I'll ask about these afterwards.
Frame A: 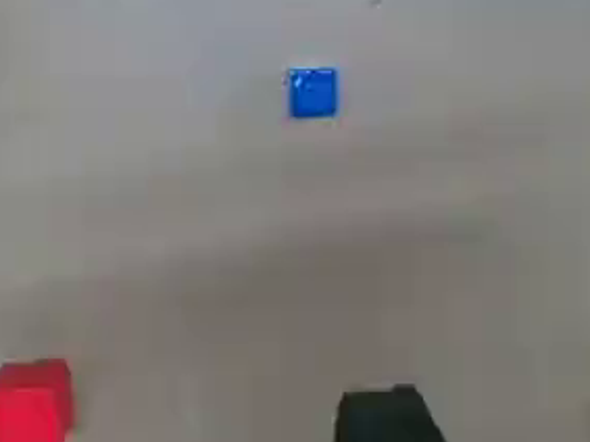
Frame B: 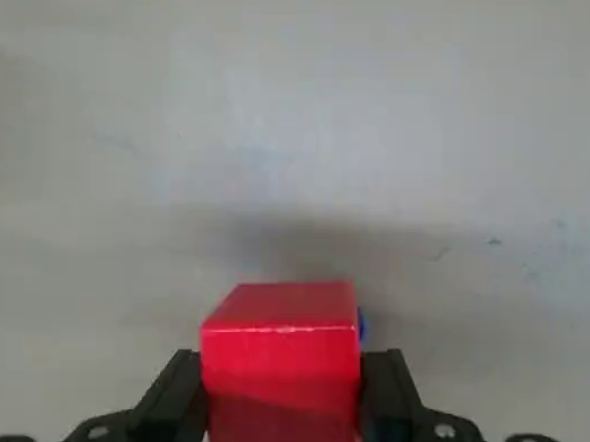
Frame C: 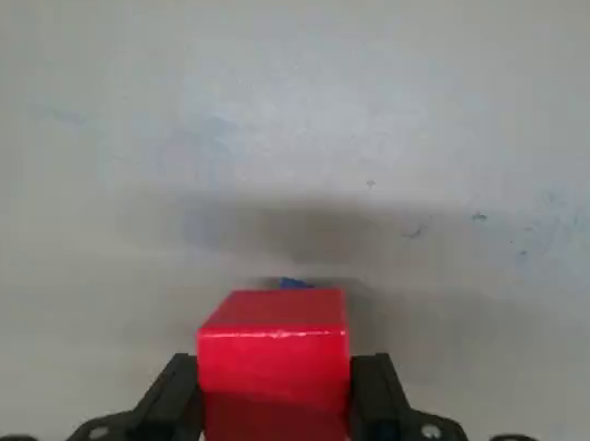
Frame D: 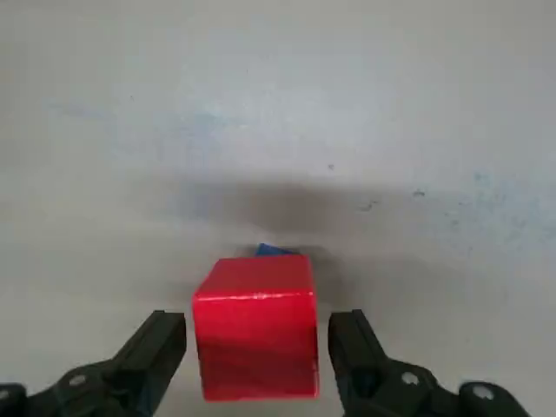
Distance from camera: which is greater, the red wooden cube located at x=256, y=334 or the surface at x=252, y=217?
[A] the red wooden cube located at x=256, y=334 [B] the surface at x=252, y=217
B
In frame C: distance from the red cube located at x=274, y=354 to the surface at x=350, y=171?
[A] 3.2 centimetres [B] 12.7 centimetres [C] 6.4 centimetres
B
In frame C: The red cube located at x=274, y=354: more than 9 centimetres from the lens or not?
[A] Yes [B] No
A
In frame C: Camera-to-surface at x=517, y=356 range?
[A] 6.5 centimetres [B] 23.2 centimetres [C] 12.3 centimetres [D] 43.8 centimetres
B
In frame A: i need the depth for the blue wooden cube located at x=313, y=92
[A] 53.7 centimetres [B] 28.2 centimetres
A
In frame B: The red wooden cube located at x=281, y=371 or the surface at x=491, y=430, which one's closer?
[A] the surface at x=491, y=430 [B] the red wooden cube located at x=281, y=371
B
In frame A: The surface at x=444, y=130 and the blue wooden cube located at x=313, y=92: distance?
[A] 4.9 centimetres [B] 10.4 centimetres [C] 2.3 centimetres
B
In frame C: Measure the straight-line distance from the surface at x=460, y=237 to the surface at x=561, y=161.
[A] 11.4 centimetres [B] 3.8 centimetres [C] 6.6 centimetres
C
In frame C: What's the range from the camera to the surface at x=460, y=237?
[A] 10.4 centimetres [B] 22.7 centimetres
B
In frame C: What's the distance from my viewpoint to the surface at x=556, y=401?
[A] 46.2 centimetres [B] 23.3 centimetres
B
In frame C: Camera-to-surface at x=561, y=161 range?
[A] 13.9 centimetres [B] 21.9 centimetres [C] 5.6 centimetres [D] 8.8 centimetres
B
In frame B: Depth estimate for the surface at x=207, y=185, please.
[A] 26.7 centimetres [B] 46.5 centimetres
A
